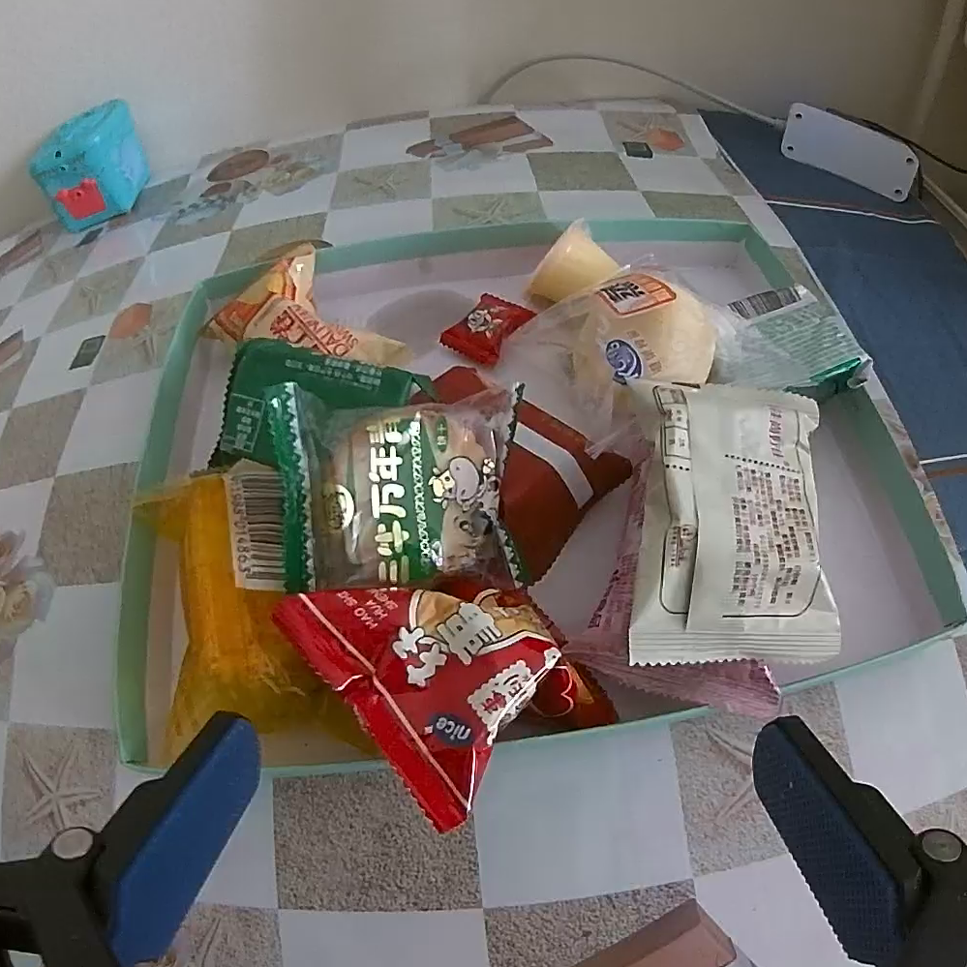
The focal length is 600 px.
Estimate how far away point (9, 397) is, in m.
0.27
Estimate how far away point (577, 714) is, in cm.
17.3
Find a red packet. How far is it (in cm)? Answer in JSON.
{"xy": [434, 671], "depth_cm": 14.7}
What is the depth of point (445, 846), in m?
0.17
